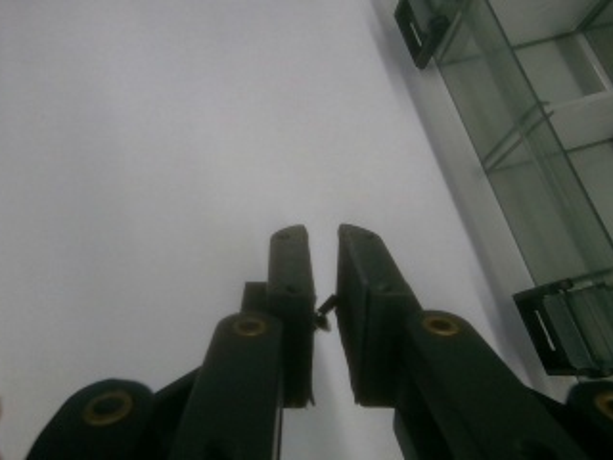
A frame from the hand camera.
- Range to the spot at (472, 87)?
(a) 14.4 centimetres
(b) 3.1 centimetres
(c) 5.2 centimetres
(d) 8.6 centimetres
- a
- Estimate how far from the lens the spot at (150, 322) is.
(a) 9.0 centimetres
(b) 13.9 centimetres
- b
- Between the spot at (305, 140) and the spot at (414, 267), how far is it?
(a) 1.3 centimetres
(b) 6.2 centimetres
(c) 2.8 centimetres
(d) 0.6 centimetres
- b
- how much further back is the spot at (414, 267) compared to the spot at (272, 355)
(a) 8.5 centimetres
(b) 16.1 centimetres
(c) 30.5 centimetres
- a
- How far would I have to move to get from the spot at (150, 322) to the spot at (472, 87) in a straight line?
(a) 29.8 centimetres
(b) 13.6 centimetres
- b
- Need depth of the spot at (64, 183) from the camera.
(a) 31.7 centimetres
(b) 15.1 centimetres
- b
